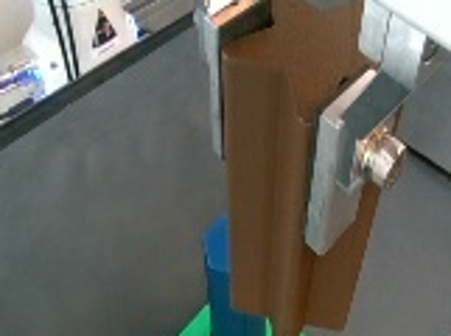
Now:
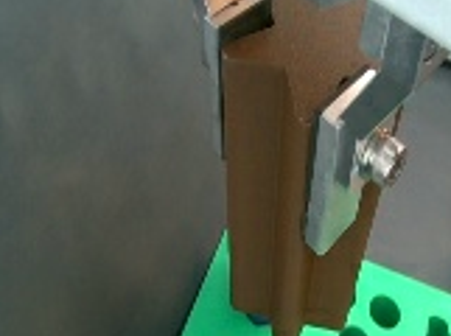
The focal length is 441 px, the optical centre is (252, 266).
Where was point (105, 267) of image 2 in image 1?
[132, 282]
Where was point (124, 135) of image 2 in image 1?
[169, 194]
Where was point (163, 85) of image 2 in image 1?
[210, 163]
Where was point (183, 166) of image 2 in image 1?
[212, 227]
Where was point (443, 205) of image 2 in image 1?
[433, 331]
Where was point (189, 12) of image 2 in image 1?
hidden
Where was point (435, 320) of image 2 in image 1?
out of view
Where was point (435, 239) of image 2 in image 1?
out of view
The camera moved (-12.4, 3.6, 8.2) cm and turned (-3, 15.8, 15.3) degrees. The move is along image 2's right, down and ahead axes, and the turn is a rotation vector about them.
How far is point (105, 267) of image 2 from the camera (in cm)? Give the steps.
Match in image 1: (132, 282)
Lens distortion: small
With the camera's turn undone = (132, 282) rotated by (3, -15.8, -15.3) degrees = (-4, 312)
Disparity in x = -4 - 105 = -109 px
Pixels from centre = -4 - 252 = -256 px
Depth = (focal length · move right - pixels from centre · move ahead) / disparity = (441 · (-12.4) - (-256) · 8.2) / (-109) = (-5468.4 - (-2099.2)) / (-109) = -3369.2 / (-109) = 30.9 cm
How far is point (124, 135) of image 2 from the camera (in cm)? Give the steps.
Match in image 1: (169, 194)
Lens distortion: small, but non-square pixels can throw off triangulation
Depth ≈ 32.9 cm
